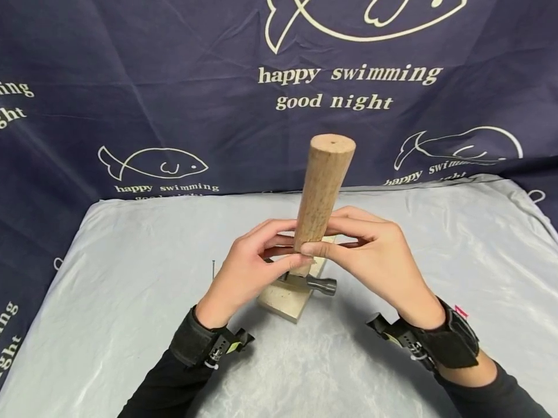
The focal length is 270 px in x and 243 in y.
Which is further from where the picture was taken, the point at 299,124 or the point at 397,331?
the point at 299,124

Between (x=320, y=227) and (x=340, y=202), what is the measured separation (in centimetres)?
37.8

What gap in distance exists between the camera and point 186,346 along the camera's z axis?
0.305m

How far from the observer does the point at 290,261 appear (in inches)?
13.55

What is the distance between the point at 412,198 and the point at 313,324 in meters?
0.406

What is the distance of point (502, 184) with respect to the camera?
25.84 inches

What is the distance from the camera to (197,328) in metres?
0.306

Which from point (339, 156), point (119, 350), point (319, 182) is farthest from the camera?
point (119, 350)

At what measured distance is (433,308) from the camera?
296mm

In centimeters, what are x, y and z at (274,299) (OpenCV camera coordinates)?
(-0.8, 17.4, 47.1)

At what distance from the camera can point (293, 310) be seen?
18.22 inches

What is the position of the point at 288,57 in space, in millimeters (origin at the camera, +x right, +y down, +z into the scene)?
(13, -244, 395)

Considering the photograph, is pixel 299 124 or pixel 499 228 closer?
pixel 299 124

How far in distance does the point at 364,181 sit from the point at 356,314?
0.304 metres

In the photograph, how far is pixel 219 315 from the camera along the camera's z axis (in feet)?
1.034

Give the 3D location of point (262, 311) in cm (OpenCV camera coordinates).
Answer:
(-3.1, 21.0, 49.7)

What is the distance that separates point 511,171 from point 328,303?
522mm

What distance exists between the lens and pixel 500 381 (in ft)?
0.998

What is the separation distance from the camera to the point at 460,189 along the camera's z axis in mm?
679

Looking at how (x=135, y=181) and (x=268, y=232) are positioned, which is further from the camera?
(x=135, y=181)

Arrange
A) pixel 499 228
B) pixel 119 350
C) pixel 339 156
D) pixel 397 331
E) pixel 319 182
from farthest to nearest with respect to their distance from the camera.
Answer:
pixel 499 228, pixel 119 350, pixel 397 331, pixel 319 182, pixel 339 156

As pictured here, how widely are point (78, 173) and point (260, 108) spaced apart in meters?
0.452

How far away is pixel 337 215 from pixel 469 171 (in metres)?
0.520
